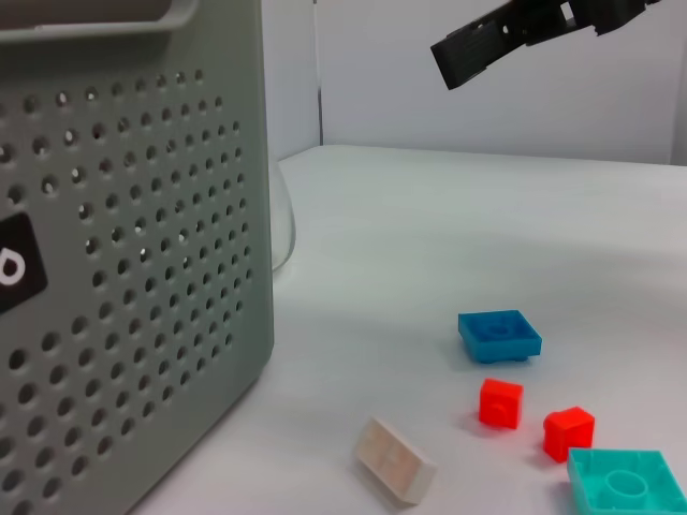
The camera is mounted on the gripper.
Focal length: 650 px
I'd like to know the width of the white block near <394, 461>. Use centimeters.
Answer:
Around 1.7 cm, I'd say.
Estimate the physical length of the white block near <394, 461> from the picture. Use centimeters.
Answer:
Roughly 3.4 cm.
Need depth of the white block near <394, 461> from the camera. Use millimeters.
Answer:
Estimated at 235 mm.
